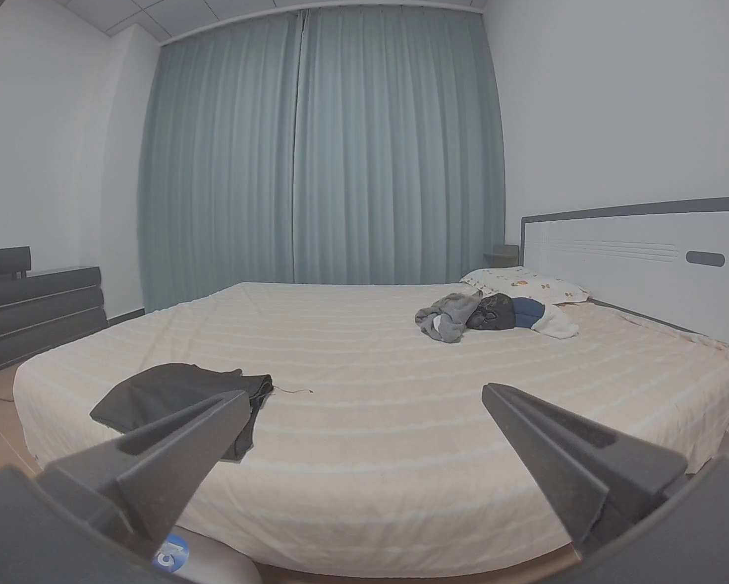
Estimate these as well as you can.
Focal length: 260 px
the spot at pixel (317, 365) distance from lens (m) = 0.61
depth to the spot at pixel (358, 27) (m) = 1.54
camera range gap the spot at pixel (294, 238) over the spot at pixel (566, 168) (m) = 0.82
